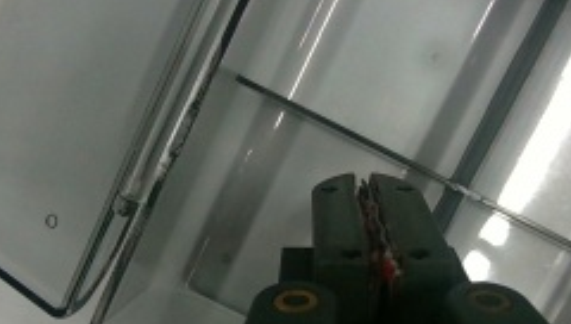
Quick one: depth of point (498, 263)? A rough figure will do. -> 6in from the camera.
I'm checking: the box at (334, 70) further than 4in from the camera? True or false? -> True
Find the distance between point (493, 201) and the camera. A rough figure will do. -> I'd estimate 6in.
Given 4in, is point (393, 67) nearer the camera than that? True or false? -> False
How far does point (48, 1) lie from the point of view of this shot? A rough figure will do. -> Close to 6in.
Are the camera and point (262, 244) separated by more than 10in? True or false? -> False
How far into the scene is point (448, 110), counting from the camera? A rough figure will do. -> Looks like 6in.
